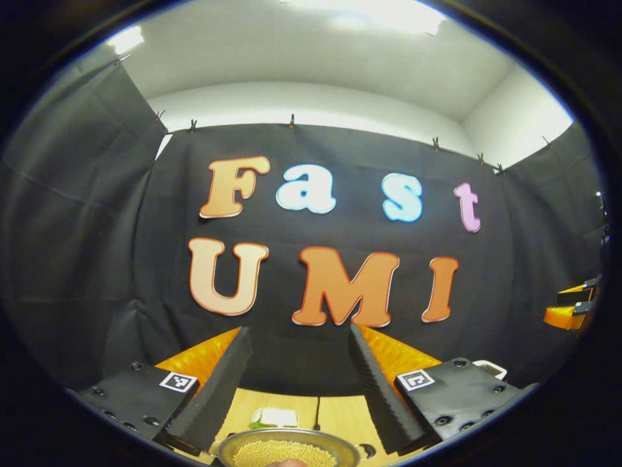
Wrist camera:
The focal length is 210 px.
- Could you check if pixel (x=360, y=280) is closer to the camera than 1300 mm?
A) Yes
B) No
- A
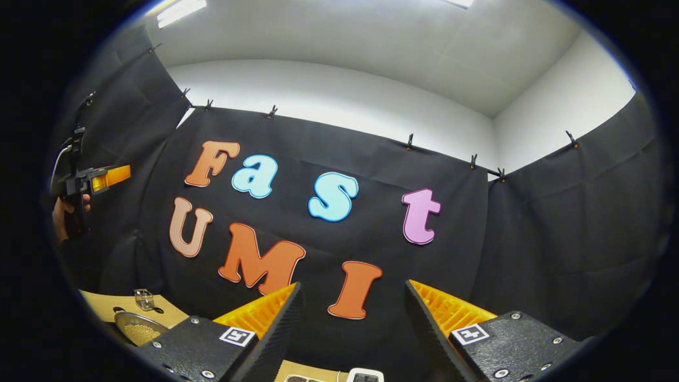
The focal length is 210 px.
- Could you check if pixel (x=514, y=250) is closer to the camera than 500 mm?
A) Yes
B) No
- B
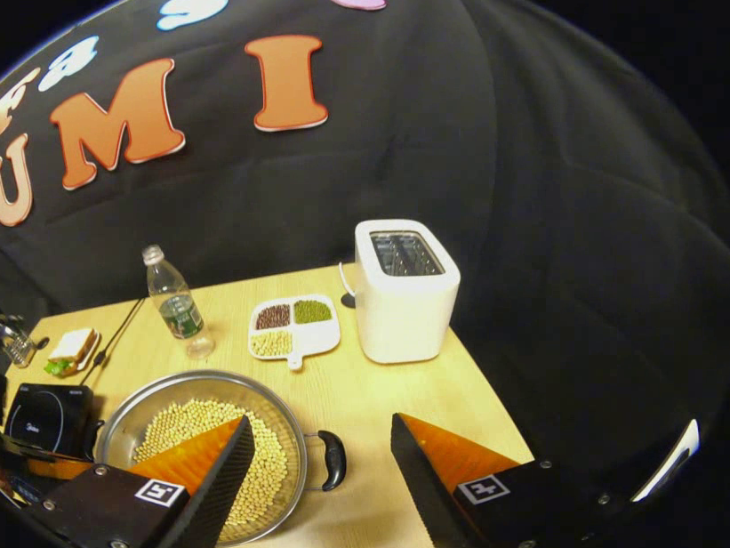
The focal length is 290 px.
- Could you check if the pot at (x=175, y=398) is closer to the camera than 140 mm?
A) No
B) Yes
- A
